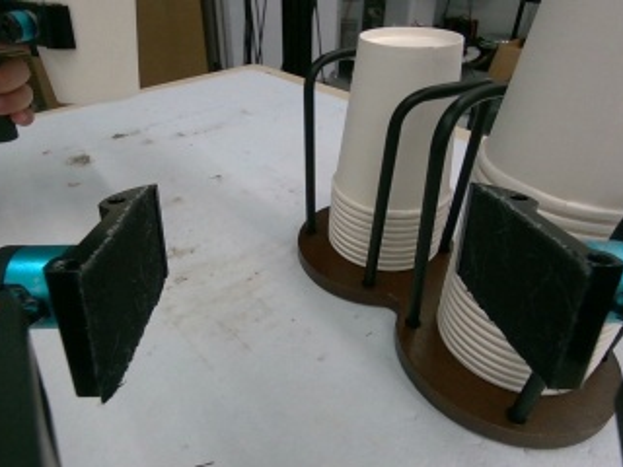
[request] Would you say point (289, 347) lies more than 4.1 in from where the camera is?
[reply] yes
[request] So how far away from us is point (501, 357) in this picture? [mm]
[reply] It's roughly 197 mm from the lens.
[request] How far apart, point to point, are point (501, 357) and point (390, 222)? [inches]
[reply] Looks like 3.6 in.
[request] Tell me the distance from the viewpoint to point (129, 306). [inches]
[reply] It's about 3.3 in away.
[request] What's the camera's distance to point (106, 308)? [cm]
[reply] Maybe 7.4 cm.
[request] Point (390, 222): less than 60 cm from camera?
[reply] yes
